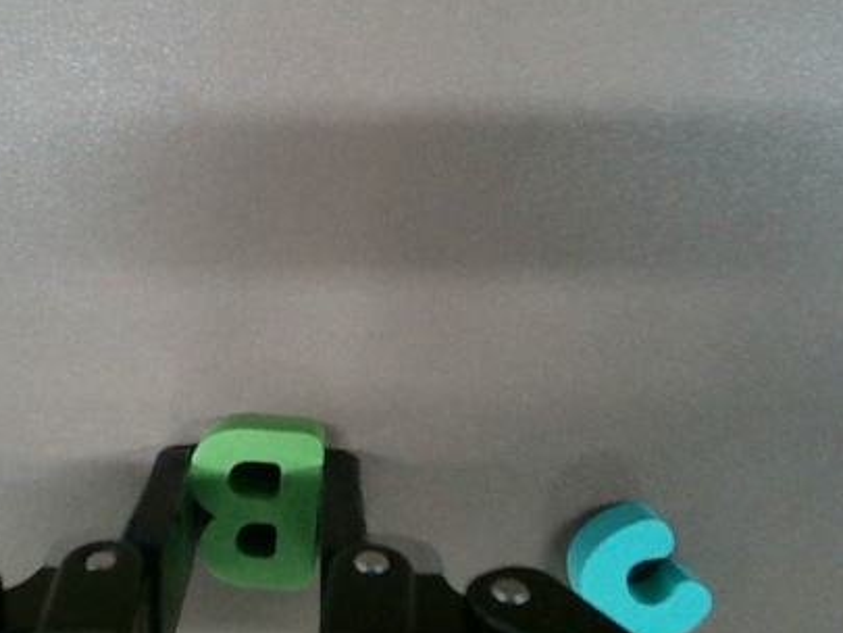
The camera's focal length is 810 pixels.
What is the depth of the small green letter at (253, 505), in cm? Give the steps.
Physical size: about 3.3 cm
Endpoints: (248, 587), (260, 414)
Apparent size = sqrt((260 - 248)^2 + (587 - 414)^2) = 173 px
Depth = focal length * physical size / apparent size = 810 * 3.3 / 173 = 15.5 cm
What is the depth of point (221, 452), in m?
0.148
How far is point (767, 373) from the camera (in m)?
0.153
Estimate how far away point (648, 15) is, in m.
0.147
